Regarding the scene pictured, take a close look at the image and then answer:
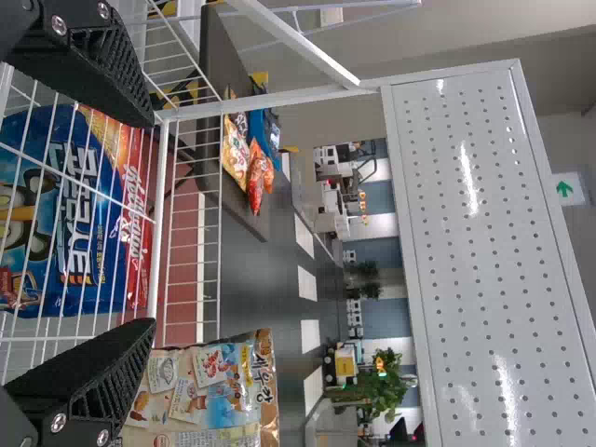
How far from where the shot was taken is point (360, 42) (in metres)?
1.865

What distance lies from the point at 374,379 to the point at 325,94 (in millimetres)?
7811

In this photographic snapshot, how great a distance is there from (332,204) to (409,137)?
24.066 ft

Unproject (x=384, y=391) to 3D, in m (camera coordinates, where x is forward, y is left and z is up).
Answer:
(7.169, -1.608, -3.354)

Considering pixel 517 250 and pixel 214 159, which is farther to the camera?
pixel 214 159

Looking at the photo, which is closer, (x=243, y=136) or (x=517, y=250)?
(x=517, y=250)

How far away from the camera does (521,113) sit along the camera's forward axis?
18.85 inches

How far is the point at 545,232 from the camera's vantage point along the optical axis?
43.2cm

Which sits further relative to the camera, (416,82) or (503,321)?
(416,82)

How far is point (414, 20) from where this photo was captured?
183.1 cm

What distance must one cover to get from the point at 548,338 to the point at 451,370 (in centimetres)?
11.2

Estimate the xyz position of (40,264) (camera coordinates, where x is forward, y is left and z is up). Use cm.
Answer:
(43.0, 30.9, -5.2)

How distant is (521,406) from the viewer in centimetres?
39.0

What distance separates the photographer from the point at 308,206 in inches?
278.11

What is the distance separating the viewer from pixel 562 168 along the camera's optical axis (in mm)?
2326

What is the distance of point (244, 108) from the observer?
57.3 centimetres

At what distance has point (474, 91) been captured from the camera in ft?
1.644

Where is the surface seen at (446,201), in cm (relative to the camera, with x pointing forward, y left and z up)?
(46.5, -18.3, 2.5)

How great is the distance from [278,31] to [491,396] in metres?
0.478

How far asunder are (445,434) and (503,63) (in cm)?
48.2

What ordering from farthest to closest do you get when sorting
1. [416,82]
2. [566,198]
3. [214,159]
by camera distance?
[566,198] > [214,159] > [416,82]

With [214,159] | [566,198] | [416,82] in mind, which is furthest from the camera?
[566,198]

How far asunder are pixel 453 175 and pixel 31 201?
0.525 metres
